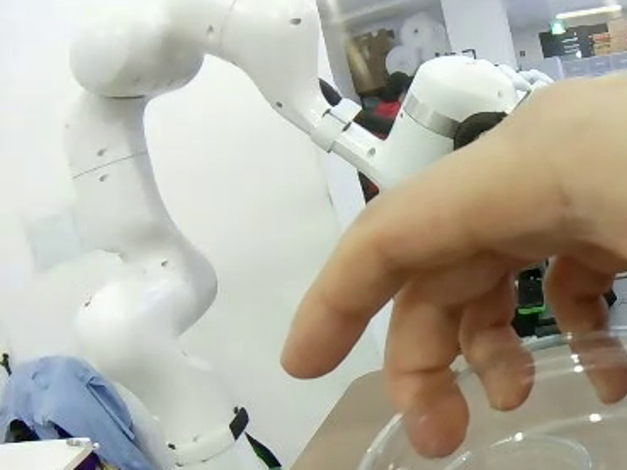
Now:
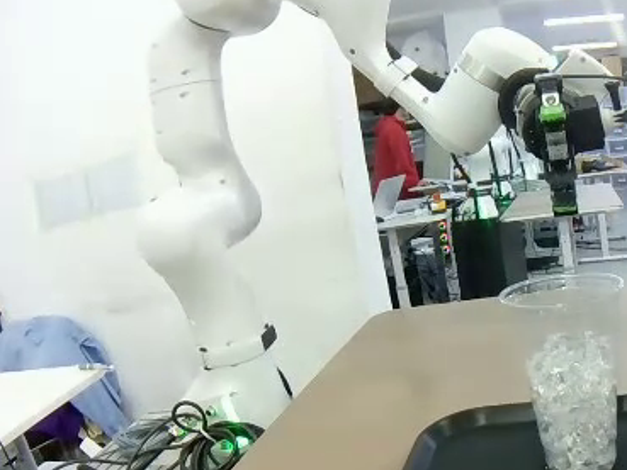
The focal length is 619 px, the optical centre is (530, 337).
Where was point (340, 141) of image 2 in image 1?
[324, 157]
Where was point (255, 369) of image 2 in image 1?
[228, 461]
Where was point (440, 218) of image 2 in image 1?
hidden
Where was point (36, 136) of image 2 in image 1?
[19, 178]
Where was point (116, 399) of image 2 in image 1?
[129, 435]
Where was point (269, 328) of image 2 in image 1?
[239, 412]
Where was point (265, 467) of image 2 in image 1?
out of view
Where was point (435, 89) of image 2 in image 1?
[383, 136]
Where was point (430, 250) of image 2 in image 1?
hidden
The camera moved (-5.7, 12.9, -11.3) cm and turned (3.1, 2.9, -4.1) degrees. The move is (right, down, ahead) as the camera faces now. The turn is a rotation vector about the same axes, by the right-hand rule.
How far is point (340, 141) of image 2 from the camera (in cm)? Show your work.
Same point in image 1: (324, 157)
Lens distortion: too large to triangulate
Estimated depth ≈ 175.3 cm
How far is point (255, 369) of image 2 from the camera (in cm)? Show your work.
Same point in image 1: (228, 461)
Lens distortion: too large to triangulate
Estimated depth ≈ 84.0 cm
